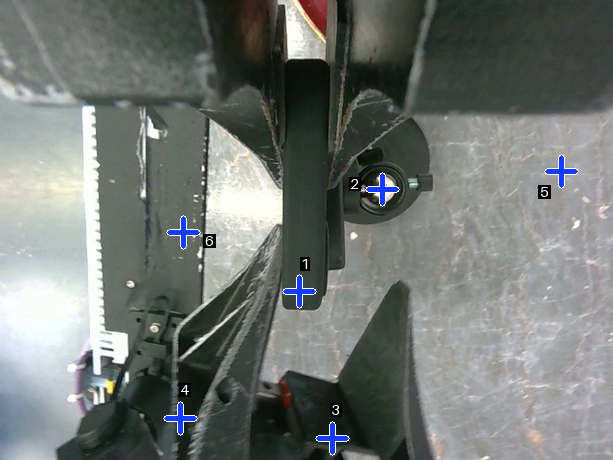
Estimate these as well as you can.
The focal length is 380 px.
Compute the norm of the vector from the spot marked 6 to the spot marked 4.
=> roughly 0.259 meters
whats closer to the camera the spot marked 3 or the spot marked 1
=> the spot marked 1
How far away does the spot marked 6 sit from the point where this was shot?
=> roughly 0.387 meters
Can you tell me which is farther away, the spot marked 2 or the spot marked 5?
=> the spot marked 5
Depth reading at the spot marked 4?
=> roughly 0.150 meters
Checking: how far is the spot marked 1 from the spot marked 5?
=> roughly 0.331 meters
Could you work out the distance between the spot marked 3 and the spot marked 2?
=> roughly 0.128 meters
